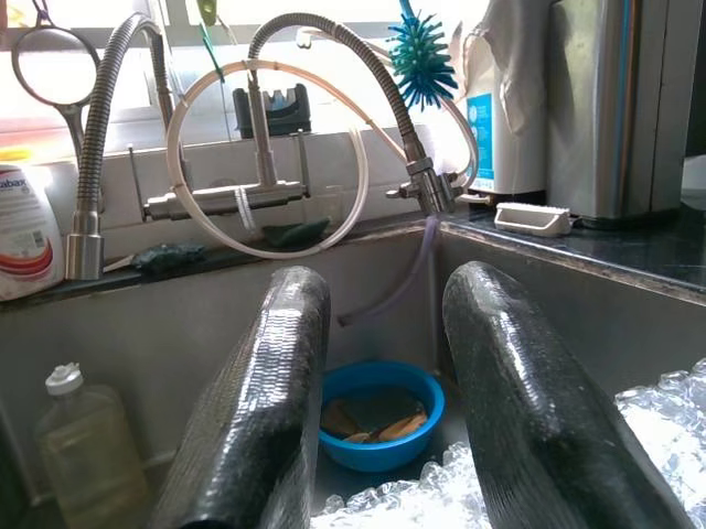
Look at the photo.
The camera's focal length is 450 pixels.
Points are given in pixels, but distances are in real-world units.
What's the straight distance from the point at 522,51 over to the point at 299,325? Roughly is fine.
about 50 cm

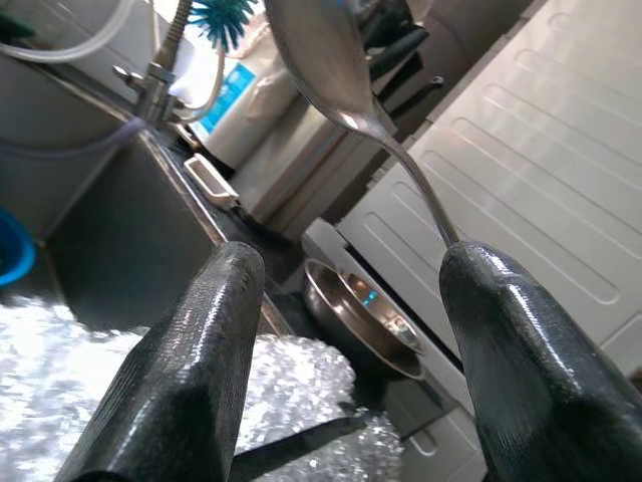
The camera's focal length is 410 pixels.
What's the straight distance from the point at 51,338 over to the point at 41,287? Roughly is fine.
about 43 cm

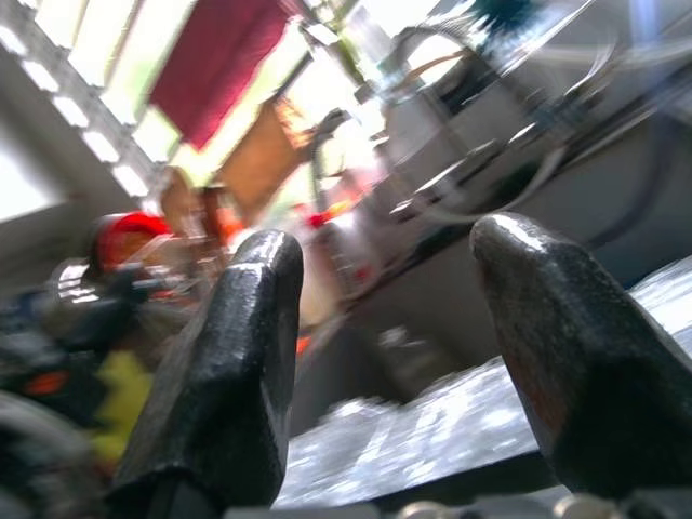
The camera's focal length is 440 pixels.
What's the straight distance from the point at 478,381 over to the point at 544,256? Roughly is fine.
about 12 cm

